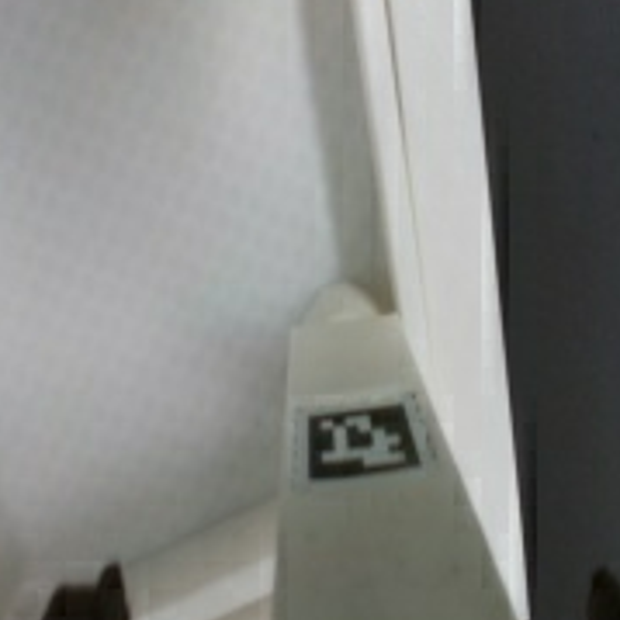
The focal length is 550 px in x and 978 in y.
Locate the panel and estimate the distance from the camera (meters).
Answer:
[102, 230], 0.180 meters

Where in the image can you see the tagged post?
(372, 542)

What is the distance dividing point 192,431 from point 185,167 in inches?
1.99

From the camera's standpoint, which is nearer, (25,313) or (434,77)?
(434,77)

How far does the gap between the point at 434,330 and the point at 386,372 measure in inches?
1.51

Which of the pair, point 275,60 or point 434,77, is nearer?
point 434,77

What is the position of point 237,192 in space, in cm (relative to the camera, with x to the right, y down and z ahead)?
(-2.4, -2.2, 17.9)

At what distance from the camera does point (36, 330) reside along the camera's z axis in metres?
0.185

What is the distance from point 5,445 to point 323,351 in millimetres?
121

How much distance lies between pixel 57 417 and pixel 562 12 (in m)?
0.182

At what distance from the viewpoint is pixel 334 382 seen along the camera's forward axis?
0.427 ft

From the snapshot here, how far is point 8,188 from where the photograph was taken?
179 mm

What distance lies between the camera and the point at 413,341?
0.519 ft

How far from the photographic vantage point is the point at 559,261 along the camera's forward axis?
18.5cm

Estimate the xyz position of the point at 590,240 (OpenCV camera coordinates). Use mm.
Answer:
(95, -13, 184)

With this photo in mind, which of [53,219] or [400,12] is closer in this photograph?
[400,12]

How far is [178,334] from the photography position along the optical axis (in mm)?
185

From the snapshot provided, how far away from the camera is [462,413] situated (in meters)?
0.162

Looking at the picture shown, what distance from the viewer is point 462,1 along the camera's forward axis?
0.484ft
